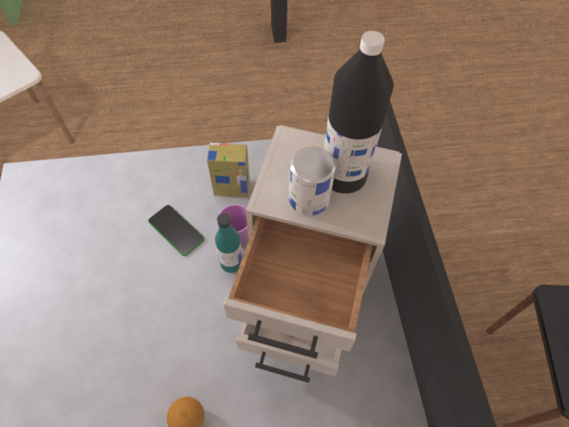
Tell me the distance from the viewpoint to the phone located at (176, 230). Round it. Roughly 131 cm
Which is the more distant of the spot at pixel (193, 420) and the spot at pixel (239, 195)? The spot at pixel (239, 195)
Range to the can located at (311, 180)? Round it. Roughly 77 cm
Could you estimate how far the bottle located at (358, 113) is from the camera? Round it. Roughly 70 cm
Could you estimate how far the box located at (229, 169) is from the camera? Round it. Roughly 126 cm
